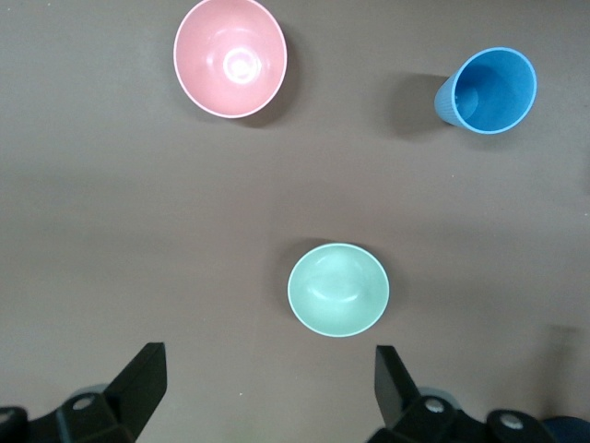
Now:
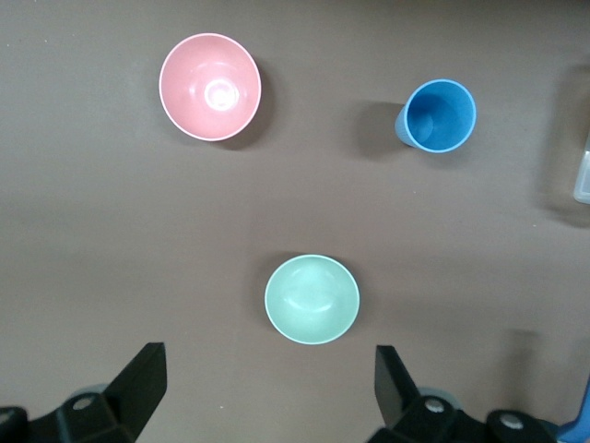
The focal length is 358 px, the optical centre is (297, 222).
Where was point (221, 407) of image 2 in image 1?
[240, 394]
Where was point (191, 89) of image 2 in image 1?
[208, 60]
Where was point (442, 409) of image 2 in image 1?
on the gripper
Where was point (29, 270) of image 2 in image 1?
[42, 253]
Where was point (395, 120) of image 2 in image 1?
[435, 95]
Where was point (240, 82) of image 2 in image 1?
[262, 51]
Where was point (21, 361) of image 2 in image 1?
[39, 343]
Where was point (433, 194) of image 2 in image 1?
[474, 178]
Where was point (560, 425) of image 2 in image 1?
out of view
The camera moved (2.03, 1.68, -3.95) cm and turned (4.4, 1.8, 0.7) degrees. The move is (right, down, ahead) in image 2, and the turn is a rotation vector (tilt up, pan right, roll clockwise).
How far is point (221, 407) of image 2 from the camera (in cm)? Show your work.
Match in image 1: (240, 394)
Lens distortion: small
Without the rotation = (240, 394) rotated by (-4.4, -1.8, -0.7) degrees = (228, 431)
Shift in y = 431 - 407 = 24 px
Pixels from centre = 431 - 222 = 209 px
Depth = (focal length * move down - pixels from centre * move ahead) / shift = (358 * 1.68 - 209 * (-3.95)) / 24 = (601.44 - (-825.55)) / 24 = 1426.99 / 24 = 59.5 cm
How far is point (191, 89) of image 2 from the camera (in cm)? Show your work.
Match in image 1: (208, 60)
Lens distortion: small
Without the rotation = (208, 60) rotated by (-4.4, -1.8, -0.7) degrees = (197, 92)
Shift in x = 197 - 191 = 6 px, too small to triangulate
Depth ~ 50.5 cm
